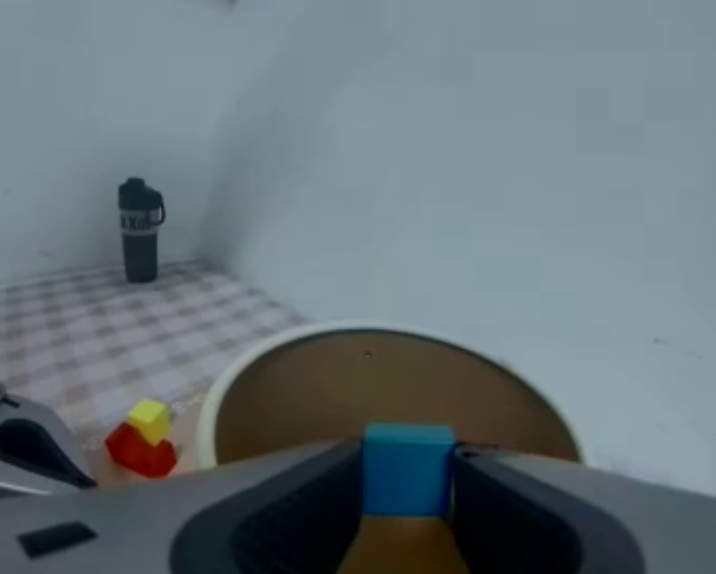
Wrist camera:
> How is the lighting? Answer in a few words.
Dim, with a bluish cast
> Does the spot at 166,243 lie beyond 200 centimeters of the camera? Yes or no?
No.
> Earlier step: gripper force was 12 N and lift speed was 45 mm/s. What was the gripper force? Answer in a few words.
12 N
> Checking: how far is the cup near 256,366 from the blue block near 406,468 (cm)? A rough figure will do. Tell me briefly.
Estimated: 10 centimeters.
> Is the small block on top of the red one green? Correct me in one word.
Yellow
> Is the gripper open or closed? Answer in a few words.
Closed on a block
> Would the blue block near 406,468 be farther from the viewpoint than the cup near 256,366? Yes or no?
No.
